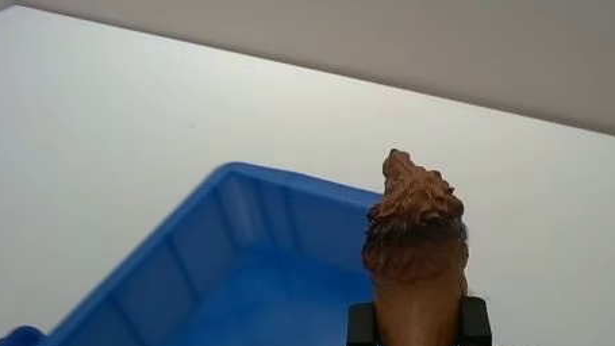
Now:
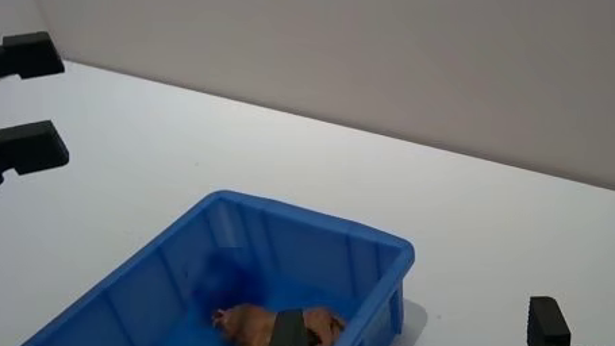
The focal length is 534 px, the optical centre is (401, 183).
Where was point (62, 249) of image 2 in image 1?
[49, 231]
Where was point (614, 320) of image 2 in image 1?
out of view
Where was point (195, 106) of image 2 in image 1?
[182, 58]
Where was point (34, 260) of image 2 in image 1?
[18, 245]
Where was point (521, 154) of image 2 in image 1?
[554, 108]
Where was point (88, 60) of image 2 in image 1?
[54, 7]
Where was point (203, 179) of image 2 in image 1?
[201, 144]
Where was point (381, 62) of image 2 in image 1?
[396, 6]
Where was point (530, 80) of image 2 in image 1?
[570, 25]
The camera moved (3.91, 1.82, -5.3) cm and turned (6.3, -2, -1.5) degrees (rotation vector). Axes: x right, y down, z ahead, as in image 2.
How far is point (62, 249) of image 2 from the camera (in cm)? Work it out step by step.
Same point in image 1: (49, 231)
Lens distortion: small
With the camera's turn undone = (49, 231) rotated by (-6.3, 2, 1.5) degrees = (68, 280)
Disparity in y = 280 − 249 = 31 px
Pixels from centre = 280 − 183 = 97 px
Depth = (focal length × move down − pixels from centre × move ahead) / disparity = (534 × 1.82 − 97 × (-5.3)) / 31 = (971.88 − (-514.1)) / 31 = 1485.98 / 31 = 47.9 cm
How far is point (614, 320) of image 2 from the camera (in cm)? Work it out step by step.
Same point in image 1: out of view, so can't triangulate
Depth ≈ 39.4 cm
